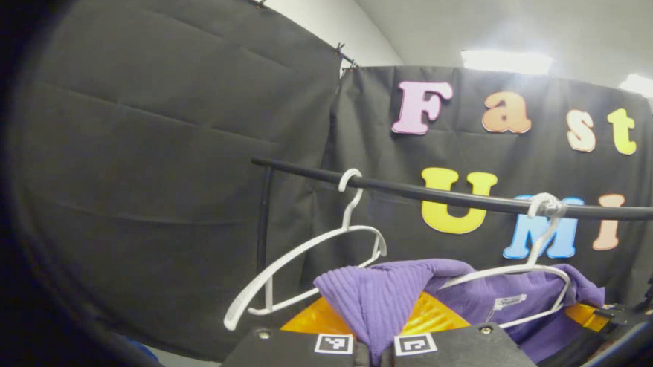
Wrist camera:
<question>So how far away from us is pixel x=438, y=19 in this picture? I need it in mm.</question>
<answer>2062 mm</answer>
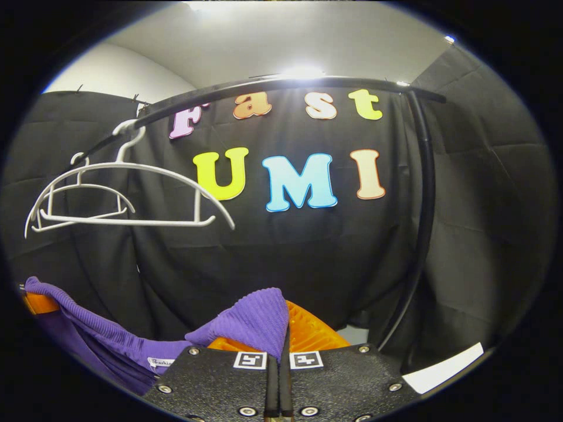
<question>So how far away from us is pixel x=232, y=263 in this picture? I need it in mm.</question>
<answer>928 mm</answer>
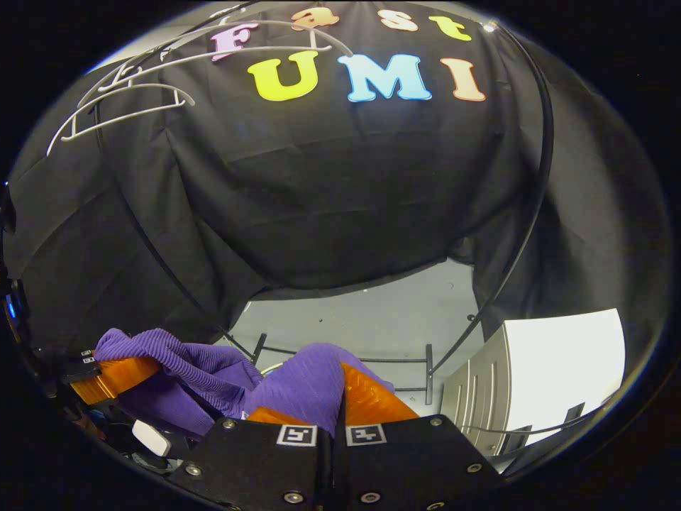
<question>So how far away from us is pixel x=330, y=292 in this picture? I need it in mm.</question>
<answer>1293 mm</answer>
